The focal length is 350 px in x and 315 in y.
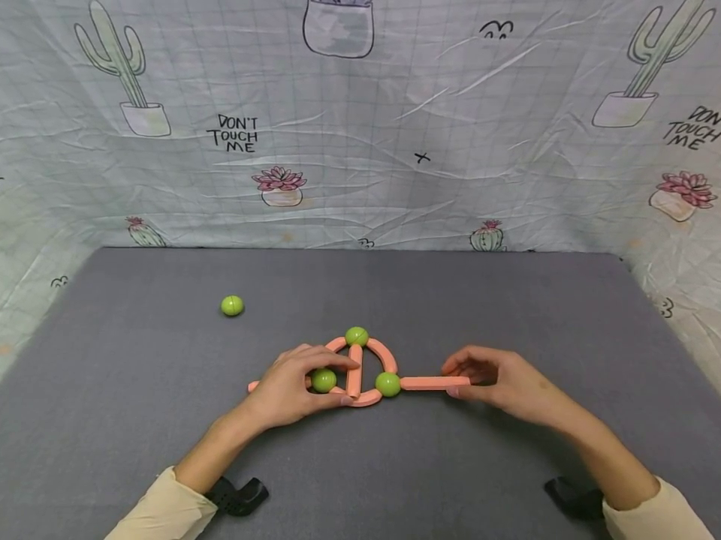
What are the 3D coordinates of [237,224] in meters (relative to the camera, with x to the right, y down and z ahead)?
(-0.222, -0.091, 0.618)

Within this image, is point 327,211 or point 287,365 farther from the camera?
point 327,211

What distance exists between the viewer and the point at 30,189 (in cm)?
50.7

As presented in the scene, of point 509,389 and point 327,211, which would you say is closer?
point 509,389

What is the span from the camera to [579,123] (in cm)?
51.3

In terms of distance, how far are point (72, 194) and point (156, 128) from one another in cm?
22.6

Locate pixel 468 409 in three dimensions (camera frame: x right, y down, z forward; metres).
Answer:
(0.140, 0.203, 0.478)

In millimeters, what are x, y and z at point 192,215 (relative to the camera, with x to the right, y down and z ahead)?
(-298, -106, 599)

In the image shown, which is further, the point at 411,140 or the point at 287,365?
the point at 411,140

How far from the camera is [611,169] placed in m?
0.57

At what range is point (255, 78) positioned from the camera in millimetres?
425

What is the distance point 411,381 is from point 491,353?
4.30 inches

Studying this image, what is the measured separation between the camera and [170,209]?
0.59 meters

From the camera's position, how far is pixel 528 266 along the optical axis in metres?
0.69

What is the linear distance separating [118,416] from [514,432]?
0.52 m

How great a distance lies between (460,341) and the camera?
0.56 meters

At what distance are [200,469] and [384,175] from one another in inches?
18.95

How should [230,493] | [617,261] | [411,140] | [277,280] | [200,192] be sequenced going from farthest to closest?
[617,261]
[277,280]
[200,192]
[411,140]
[230,493]

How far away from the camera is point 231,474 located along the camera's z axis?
40.6 centimetres

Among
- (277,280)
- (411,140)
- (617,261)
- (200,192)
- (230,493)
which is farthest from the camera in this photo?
(617,261)

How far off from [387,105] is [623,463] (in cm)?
48.1

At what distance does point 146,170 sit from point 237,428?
1.453 feet

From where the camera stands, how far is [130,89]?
422 millimetres
